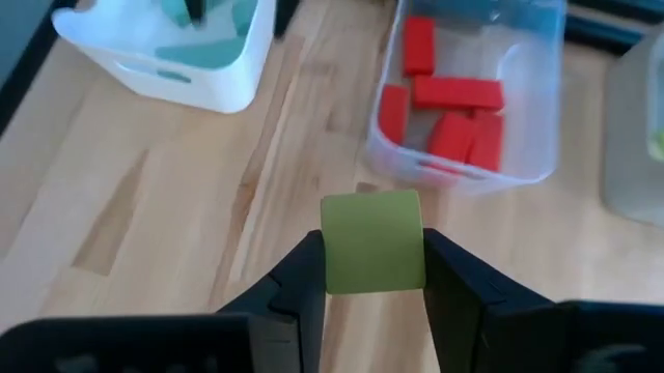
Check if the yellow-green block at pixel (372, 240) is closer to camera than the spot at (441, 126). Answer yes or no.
yes
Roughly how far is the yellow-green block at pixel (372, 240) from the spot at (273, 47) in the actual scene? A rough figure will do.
around 12 inches
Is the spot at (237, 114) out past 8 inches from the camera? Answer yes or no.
yes
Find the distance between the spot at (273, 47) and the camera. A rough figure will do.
around 13 inches
